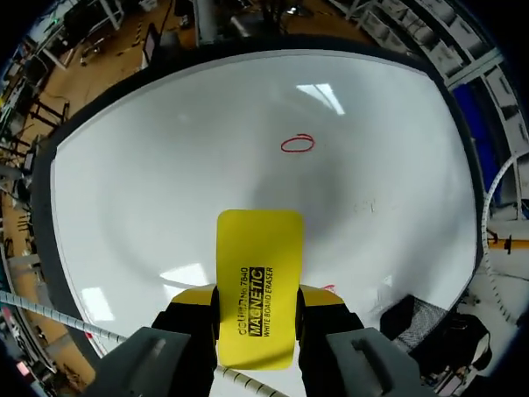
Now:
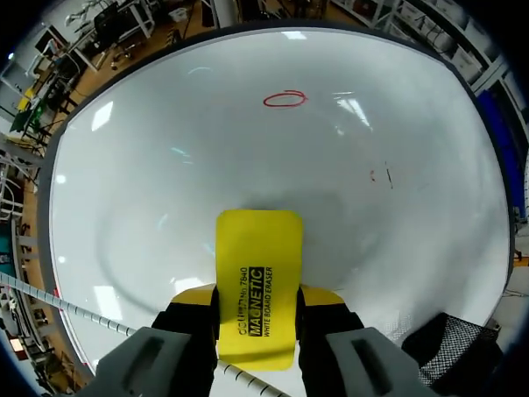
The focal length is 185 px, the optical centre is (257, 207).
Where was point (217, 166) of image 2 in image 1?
[249, 208]
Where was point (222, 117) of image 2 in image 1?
[246, 162]
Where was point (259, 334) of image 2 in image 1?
moved
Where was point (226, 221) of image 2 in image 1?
moved
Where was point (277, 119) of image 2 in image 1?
[292, 165]
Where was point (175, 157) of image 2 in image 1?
[209, 200]
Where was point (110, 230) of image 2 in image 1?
[151, 266]
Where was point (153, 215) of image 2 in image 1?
[198, 250]
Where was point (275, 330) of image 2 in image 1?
moved
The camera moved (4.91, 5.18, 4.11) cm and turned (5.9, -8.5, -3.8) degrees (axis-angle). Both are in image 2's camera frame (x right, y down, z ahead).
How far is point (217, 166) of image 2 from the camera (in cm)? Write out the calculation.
In image 1: (249, 208)
Lens distortion: small
With the camera's turn undone = (249, 208) rotated by (-5.9, 8.5, 3.8) degrees = (276, 228)
Disparity in y = 228 − 166 = 62 px
Pixels from centre = 228 − 207 = 21 px
Depth = (focal length × move down − pixels from centre × move ahead) ÷ disparity = (185 × 5.18 − 21 × 4.11) ÷ 62 = (958.3 − 86.31) ÷ 62 = 871.99 ÷ 62 = 14.1 cm
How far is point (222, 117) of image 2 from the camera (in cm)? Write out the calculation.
In image 1: (246, 162)
Lens distortion: too large to triangulate
Depth ≈ 14.4 cm
